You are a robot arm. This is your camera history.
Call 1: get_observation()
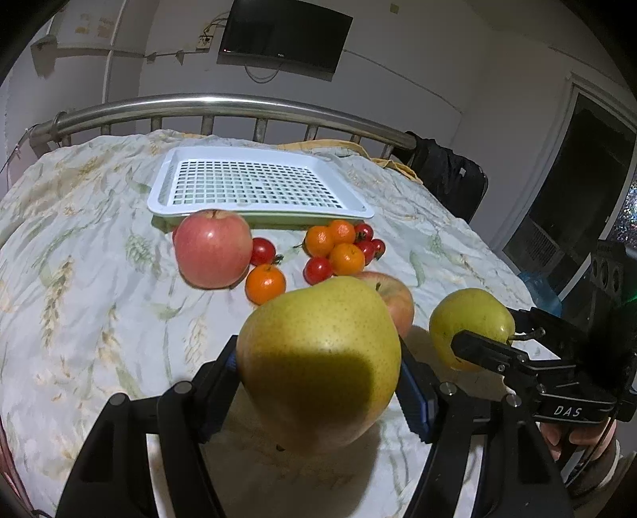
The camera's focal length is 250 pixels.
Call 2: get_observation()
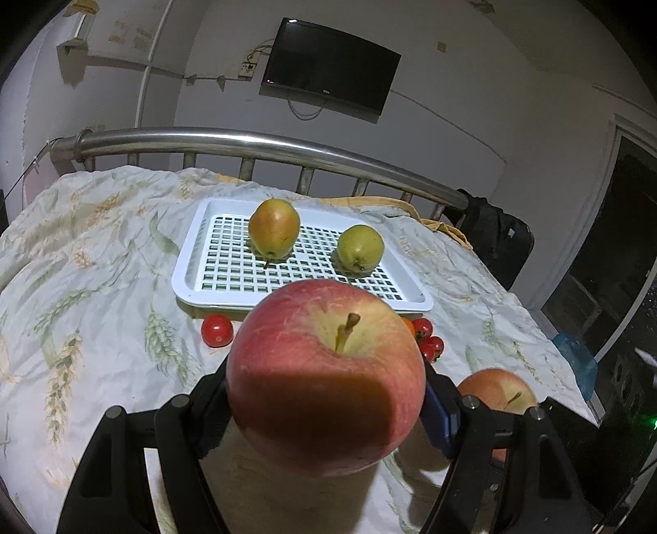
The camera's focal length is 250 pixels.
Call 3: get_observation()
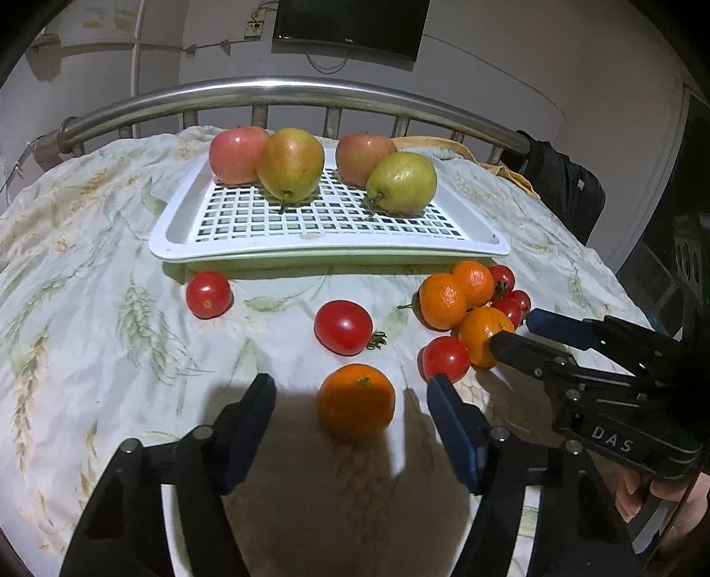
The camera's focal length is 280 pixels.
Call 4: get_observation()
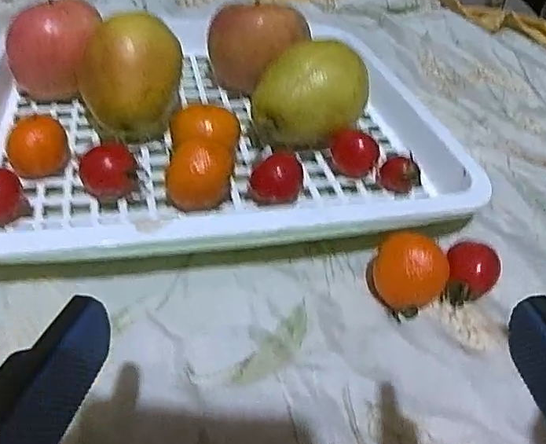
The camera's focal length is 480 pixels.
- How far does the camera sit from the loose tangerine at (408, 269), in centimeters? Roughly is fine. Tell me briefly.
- I'd say 23 centimetres.
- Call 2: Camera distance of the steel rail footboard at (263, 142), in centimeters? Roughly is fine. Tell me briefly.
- About 47 centimetres.
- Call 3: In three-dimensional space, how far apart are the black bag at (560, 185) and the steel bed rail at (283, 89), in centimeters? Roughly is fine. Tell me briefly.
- Roughly 76 centimetres.
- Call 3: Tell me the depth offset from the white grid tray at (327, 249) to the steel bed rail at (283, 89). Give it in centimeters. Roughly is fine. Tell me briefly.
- That's about 21 centimetres.
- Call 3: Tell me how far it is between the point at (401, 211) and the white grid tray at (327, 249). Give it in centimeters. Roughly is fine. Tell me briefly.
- They're about 13 centimetres apart.
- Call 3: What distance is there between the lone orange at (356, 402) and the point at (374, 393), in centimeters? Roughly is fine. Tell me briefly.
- Somewhere around 1 centimetre.
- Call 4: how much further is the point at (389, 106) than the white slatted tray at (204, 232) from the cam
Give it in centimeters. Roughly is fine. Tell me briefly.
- 14 centimetres behind.
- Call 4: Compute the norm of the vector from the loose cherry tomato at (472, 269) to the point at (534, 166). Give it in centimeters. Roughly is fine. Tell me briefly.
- I'd say 17 centimetres.
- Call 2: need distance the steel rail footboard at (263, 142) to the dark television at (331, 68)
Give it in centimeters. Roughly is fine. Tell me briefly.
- 112 centimetres
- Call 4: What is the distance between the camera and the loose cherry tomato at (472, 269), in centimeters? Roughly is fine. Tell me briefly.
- The depth is 24 centimetres.
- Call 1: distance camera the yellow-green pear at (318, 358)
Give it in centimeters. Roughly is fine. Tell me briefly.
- Close to 7 centimetres.
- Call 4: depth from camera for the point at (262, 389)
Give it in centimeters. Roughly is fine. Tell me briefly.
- Around 20 centimetres.
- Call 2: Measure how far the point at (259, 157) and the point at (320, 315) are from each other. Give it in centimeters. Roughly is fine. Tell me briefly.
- Looks like 51 centimetres.
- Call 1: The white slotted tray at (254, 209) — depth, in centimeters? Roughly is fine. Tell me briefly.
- I'd say 27 centimetres.
